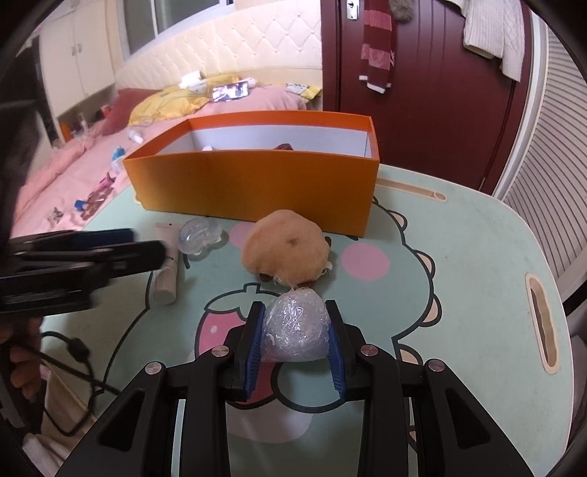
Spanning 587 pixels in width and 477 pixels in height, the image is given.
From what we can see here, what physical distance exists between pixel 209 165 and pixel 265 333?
12.6 centimetres

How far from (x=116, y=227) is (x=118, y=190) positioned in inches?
9.90

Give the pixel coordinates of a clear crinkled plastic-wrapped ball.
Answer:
(297, 326)

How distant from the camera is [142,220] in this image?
20.7 centimetres

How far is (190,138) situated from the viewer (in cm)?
26.4

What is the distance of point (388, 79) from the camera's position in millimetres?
552

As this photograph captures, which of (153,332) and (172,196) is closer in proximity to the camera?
(153,332)

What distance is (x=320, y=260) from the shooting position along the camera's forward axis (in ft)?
0.435

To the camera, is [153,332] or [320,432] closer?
[320,432]

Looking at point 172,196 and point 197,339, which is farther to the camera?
point 172,196

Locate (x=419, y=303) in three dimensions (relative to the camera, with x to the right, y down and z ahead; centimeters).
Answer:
(8.4, 3.6, 13.3)

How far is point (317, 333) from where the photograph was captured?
0.312 feet

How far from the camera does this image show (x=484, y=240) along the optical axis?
169 millimetres

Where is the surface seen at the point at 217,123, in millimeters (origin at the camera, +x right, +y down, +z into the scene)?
(-100, -163, 249)

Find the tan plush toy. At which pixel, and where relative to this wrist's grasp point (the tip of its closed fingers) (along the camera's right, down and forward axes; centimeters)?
[283,248], offset (-0.7, -3.7, -0.1)

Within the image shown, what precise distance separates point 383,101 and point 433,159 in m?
0.300

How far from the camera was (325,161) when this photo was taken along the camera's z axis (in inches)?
5.25

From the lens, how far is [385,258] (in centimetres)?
16.1

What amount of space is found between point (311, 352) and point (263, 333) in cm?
2.4
